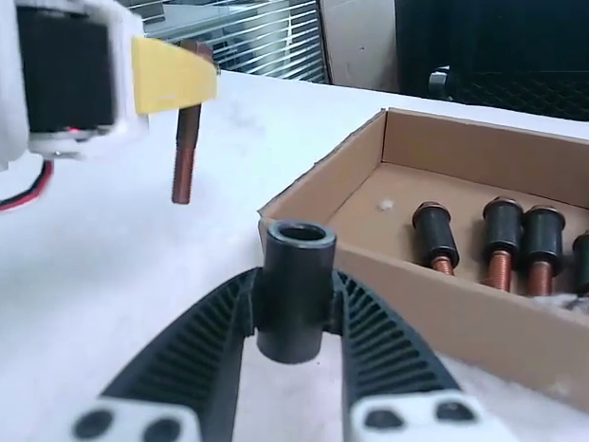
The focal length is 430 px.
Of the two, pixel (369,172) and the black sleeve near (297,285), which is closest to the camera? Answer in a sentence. Looking at pixel (369,172) and the black sleeve near (297,285), what sits nearer the lens is the black sleeve near (297,285).
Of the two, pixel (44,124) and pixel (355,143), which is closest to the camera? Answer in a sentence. Looking at pixel (44,124) and pixel (355,143), what sits nearer the lens is pixel (44,124).
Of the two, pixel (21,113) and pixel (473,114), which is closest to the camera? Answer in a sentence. Looking at pixel (21,113) and pixel (473,114), what sits nearer the lens is pixel (21,113).
